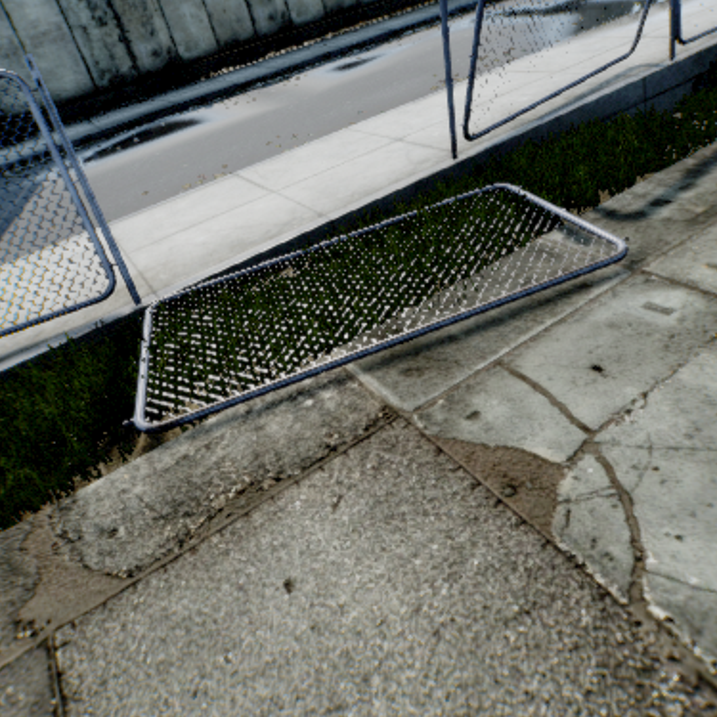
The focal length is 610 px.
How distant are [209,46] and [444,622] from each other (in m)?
18.4

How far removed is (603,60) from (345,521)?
858 centimetres

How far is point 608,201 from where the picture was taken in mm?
5043

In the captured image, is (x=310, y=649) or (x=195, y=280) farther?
(x=195, y=280)

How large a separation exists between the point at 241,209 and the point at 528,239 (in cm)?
359

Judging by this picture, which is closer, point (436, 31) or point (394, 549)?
point (394, 549)

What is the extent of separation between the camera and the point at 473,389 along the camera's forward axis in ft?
11.8

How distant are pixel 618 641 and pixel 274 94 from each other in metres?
13.8

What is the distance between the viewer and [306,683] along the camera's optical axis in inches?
97.5

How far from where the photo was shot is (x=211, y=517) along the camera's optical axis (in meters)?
3.29

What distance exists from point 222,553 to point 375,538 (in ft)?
2.50

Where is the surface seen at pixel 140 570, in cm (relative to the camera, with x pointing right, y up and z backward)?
(-107, -102, -313)

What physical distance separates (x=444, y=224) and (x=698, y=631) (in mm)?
3786

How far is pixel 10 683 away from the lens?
2809 mm

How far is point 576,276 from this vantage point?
4.14m

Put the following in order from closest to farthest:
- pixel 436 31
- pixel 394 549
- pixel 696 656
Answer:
pixel 696 656 → pixel 394 549 → pixel 436 31

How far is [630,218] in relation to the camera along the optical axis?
4.73 meters

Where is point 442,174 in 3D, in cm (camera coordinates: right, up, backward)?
(94, 207, -665)

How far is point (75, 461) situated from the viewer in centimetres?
409

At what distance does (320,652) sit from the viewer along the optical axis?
2.56 m

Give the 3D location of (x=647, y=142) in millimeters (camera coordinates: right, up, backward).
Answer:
(2846, 2146, -5803)

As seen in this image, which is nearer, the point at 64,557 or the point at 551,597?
the point at 551,597

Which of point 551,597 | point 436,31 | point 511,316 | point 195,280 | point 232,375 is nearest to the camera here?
point 551,597
